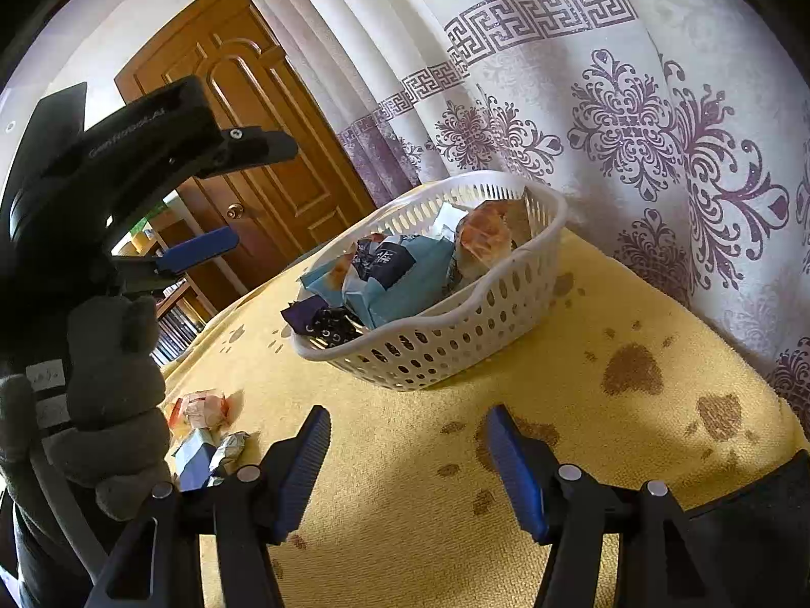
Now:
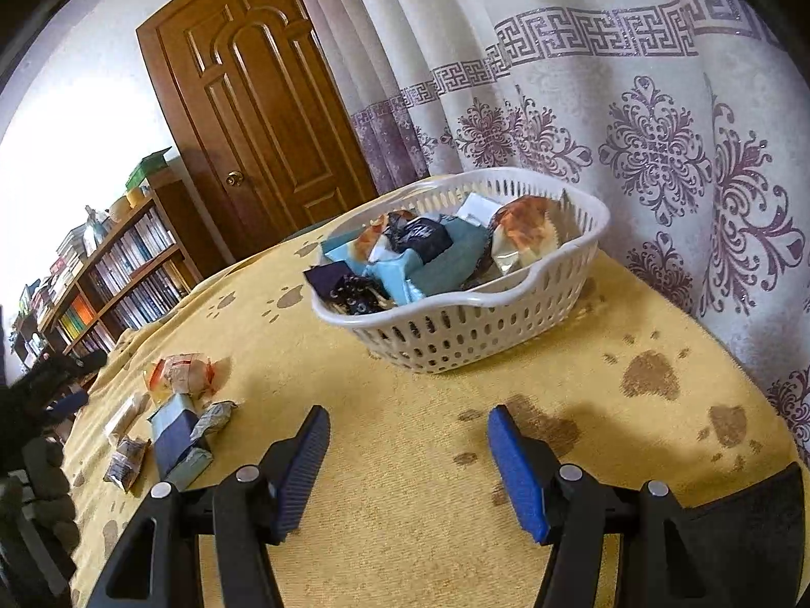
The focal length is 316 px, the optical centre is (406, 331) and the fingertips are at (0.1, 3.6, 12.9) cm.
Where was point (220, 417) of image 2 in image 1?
[234, 447]
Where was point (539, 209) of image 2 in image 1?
[500, 214]
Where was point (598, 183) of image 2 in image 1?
[574, 169]
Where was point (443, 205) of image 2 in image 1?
[418, 220]
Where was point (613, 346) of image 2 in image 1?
[593, 343]
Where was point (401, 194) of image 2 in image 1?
[377, 215]
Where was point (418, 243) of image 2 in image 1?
[380, 269]
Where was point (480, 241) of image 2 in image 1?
[444, 255]
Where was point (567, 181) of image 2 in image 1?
[541, 173]
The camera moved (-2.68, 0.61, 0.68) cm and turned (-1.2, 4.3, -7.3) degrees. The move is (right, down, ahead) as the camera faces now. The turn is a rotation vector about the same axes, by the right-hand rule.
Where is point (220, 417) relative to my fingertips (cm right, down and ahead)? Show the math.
Match in image 1: (234, 447)
Lens distortion: too large to triangulate
Depth by eye ≈ 20.4 cm
Right of the camera ≈ -14.2 cm
Down from the camera ≈ 6.5 cm
From the fingertips = (right, down, depth) − fingertips = (-14.2, 6.5, 20.4) − (0.1, 3.6, 12.9) = (-14.3, 2.9, 7.5) cm
If I closed now, would that point be between the fingertips? no
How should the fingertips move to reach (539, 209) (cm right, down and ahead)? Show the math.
Match in image 1: (500, 214)
Lens distortion: too large to triangulate
Depth by eye ≈ 15.3 cm
Right of the camera ≈ 7.3 cm
Down from the camera ≈ -6.7 cm
From the fingertips = (right, down, depth) − fingertips = (7.3, -6.7, 15.3) − (0.1, 3.6, 12.9) = (7.2, -10.3, 2.4) cm
If I closed now, would that point be between the fingertips? no
